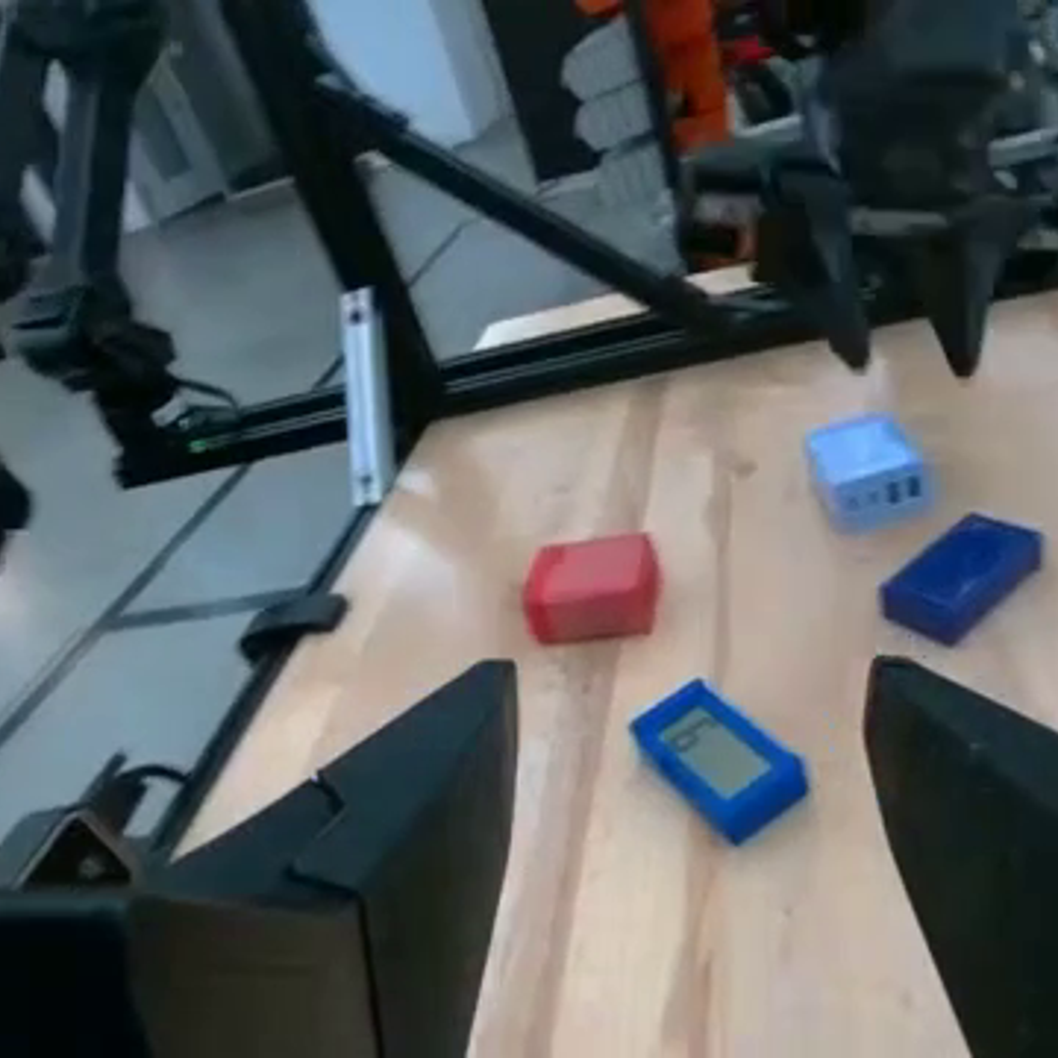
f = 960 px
**Question:** With the gripper fingers opening to 2 centimeters, is the blue clock too wide to fit between them? (yes/no)
**Answer:** yes

**Question:** Move the blue clock, not the camera: which way, horizontally, gets it centred in the image?
**Answer:** left

